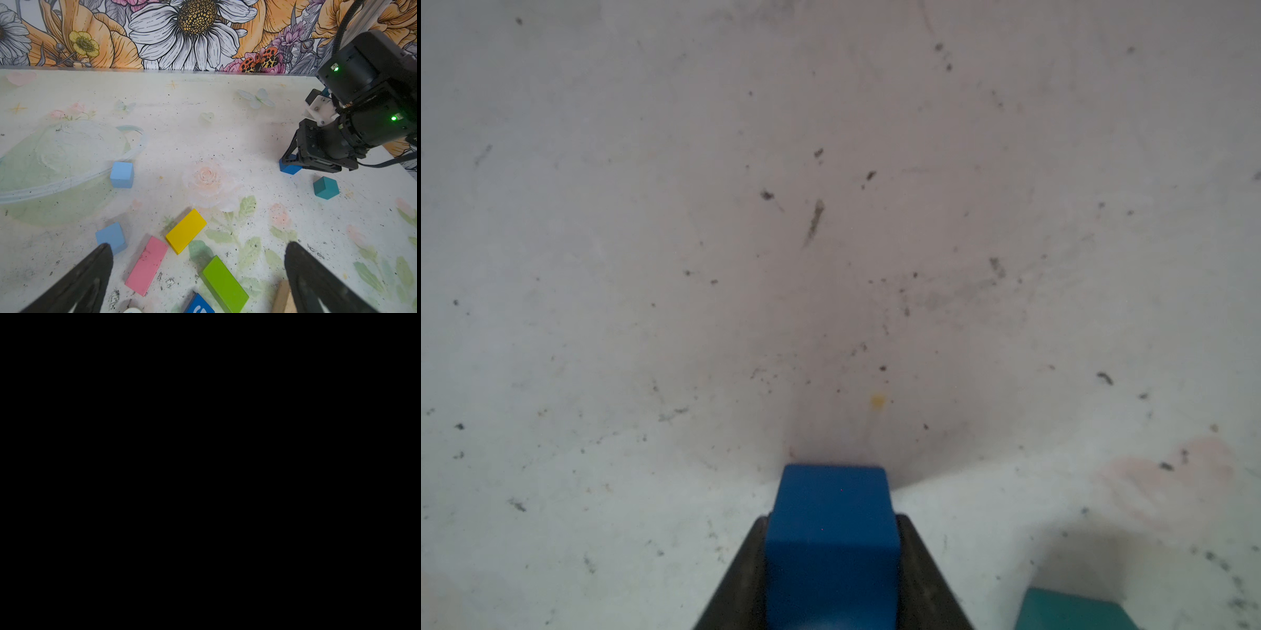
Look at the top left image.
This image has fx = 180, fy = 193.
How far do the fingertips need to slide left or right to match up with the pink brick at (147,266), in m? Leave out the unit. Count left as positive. +0.068
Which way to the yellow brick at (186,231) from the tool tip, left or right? left
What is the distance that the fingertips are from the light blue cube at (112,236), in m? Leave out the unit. 0.187
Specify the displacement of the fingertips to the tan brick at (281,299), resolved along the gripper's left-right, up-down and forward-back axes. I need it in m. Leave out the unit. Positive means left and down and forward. (-0.114, +0.190, +0.071)
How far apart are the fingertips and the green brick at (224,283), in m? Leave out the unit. 0.178
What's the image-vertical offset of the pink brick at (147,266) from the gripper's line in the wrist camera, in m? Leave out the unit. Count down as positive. +0.144
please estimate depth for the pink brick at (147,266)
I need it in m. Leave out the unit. 0.236
